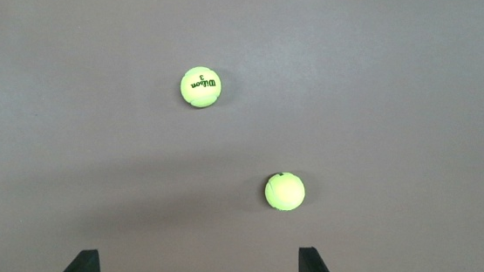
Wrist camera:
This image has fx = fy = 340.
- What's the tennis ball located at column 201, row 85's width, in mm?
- 66 mm
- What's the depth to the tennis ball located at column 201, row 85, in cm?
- 55.0 cm
